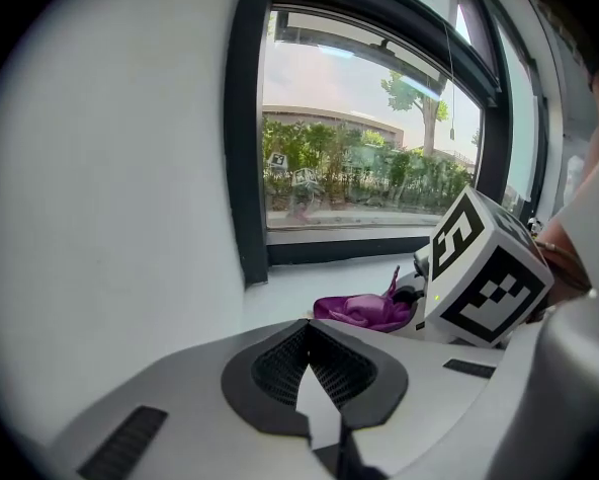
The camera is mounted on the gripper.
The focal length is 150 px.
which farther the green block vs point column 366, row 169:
can't see any green block
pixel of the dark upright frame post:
column 247, row 140
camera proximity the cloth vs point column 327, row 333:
point column 327, row 333
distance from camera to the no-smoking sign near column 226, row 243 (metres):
not found
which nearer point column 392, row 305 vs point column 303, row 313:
point column 392, row 305
